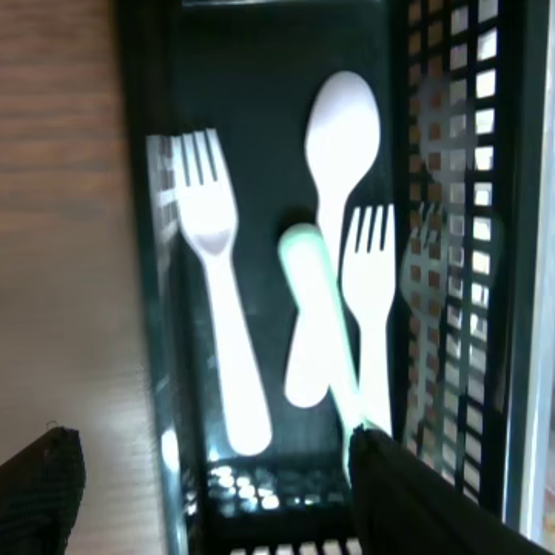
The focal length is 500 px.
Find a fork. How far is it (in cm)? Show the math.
Pixel: (204, 195)
Opposite edges: (194, 133), (248, 454)
Span in the image = sqrt((248 - 194)**2 + (454 - 133)**2) = 326 px
True span ~ 16.4 cm
Distance from the camera = focal length * true span / span in the image = 500 * 16.4 / 326 = 25.2 cm
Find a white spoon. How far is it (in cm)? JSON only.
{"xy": [346, 121], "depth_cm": 23.0}
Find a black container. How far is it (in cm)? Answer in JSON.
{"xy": [228, 63], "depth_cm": 22.8}
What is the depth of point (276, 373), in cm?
25.8
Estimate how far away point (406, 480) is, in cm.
7.1
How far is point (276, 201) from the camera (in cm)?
24.1
